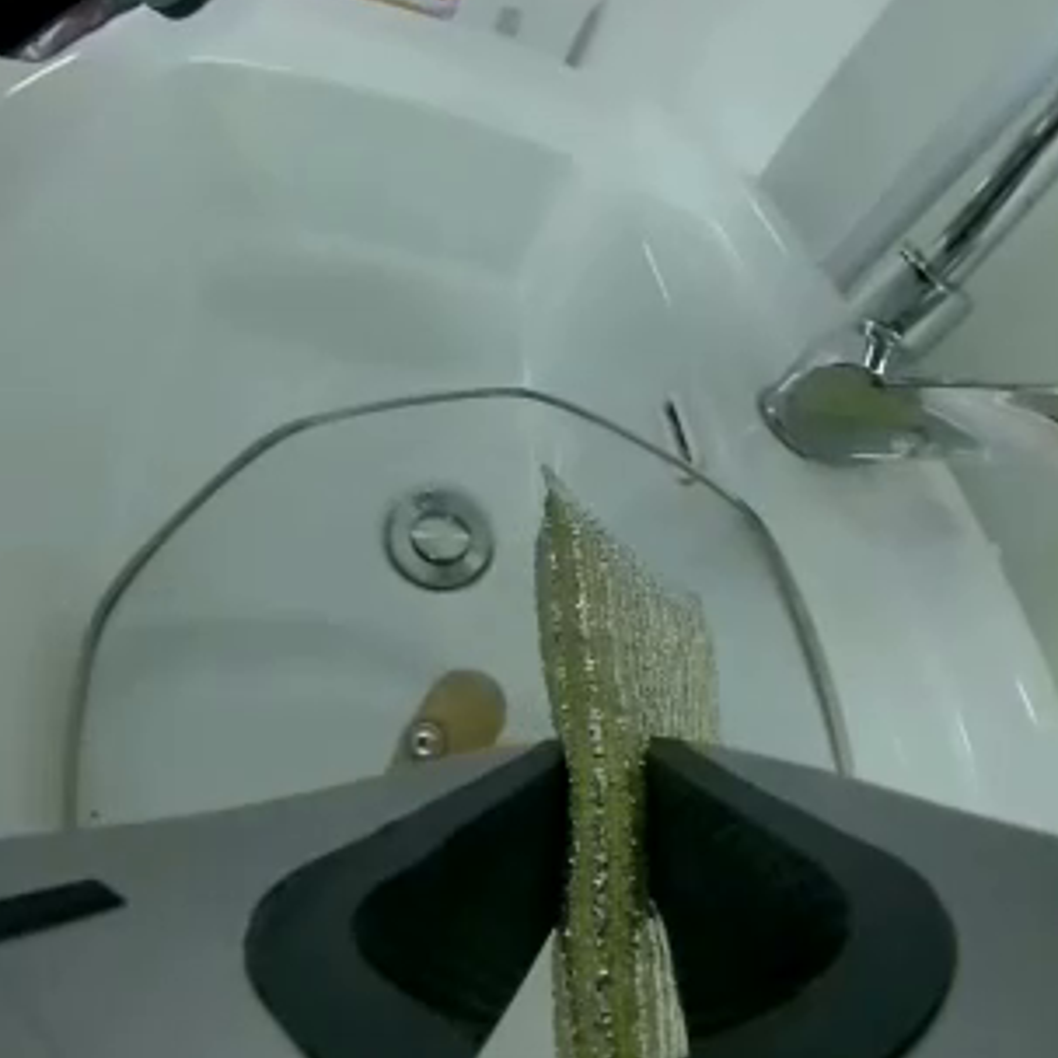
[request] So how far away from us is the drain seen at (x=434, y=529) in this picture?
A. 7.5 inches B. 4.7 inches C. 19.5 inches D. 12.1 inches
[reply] D. 12.1 inches
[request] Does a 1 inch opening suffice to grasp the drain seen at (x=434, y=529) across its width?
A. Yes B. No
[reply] B. No
